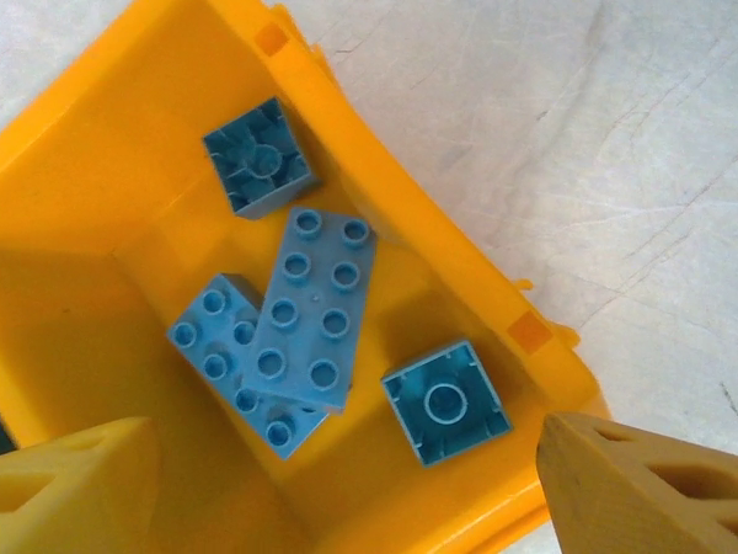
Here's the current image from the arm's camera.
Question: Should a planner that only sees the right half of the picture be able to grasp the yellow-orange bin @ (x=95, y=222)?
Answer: no

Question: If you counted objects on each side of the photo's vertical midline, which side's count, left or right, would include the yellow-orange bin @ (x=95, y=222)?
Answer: left

